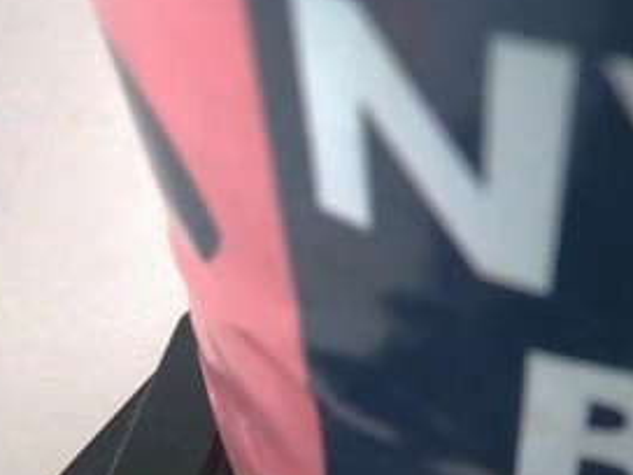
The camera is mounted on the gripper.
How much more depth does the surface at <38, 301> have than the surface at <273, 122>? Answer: 8.6 cm
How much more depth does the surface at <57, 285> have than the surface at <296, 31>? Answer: 9.0 cm
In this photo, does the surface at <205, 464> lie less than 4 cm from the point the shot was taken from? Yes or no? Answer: No
